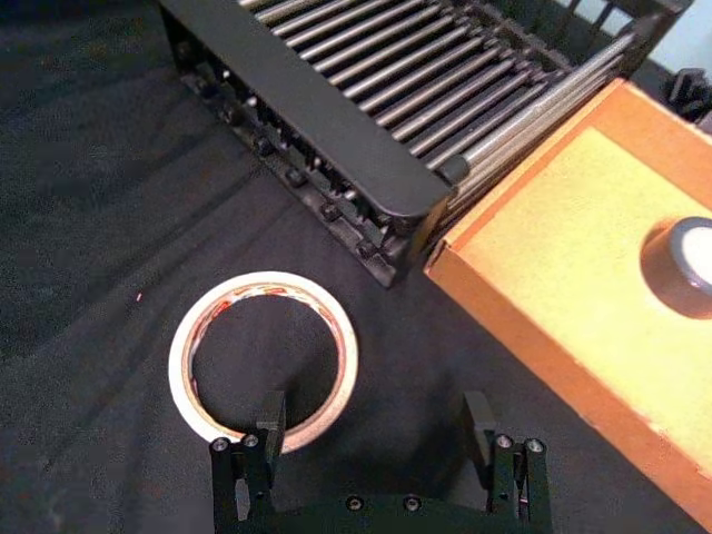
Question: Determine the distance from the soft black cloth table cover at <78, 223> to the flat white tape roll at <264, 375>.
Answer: 14.3 cm

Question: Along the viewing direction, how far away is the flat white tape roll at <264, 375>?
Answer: 22.5 cm

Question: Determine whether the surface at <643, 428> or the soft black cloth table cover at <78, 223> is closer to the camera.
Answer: The surface at <643, 428>

